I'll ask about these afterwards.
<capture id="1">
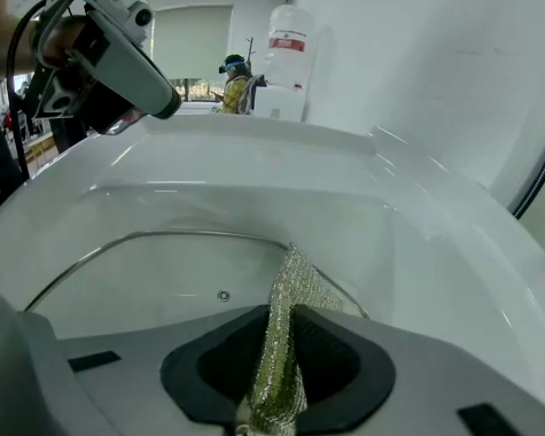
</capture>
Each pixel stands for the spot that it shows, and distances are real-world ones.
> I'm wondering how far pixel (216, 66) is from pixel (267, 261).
~432.0 cm
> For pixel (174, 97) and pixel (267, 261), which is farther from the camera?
pixel (267, 261)
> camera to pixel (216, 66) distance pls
~286.3 cm
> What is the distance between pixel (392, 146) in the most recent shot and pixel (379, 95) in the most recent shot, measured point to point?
~18.1 cm
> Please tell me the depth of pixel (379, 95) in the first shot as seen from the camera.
~33.9 cm
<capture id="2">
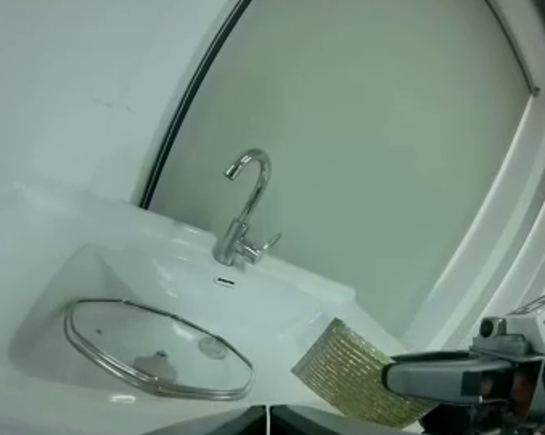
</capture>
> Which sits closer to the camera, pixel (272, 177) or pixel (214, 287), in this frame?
pixel (214, 287)
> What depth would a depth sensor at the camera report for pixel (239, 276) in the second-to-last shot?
~14.5 cm
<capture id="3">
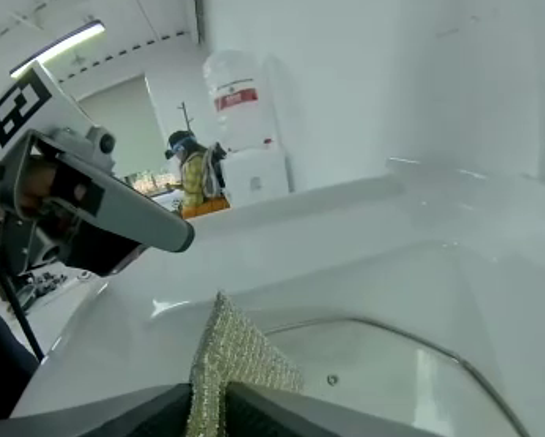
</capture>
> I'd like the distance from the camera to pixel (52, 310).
~166.3 cm
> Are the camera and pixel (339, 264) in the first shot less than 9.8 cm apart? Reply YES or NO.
NO
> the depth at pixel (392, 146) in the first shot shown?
~28.0 cm
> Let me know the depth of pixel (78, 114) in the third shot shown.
~14.7 cm
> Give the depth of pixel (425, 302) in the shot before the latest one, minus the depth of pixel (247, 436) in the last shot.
127.0 cm
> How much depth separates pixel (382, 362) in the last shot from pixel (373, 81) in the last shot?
~29.8 cm
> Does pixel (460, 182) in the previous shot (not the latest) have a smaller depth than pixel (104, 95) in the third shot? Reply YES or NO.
YES
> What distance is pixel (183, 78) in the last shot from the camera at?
~357.7 cm
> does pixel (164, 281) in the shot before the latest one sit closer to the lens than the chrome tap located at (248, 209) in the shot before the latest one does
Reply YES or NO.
YES
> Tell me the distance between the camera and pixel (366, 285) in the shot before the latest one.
~107.7 cm
